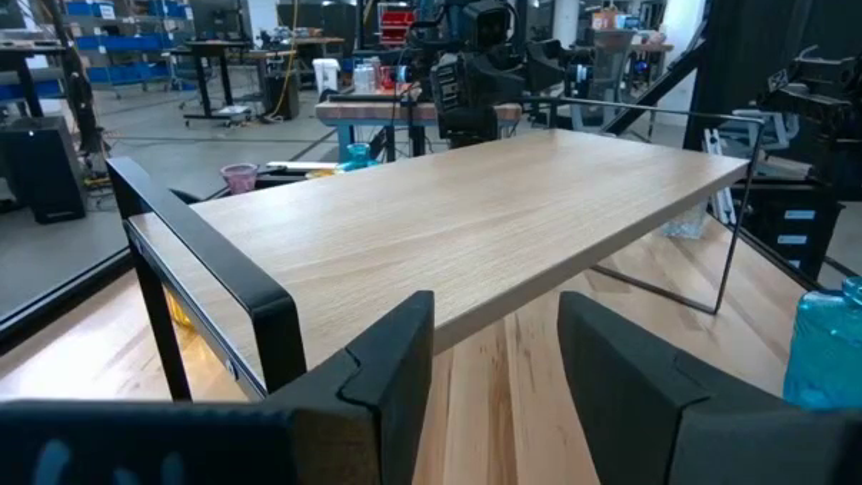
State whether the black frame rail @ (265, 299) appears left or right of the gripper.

left

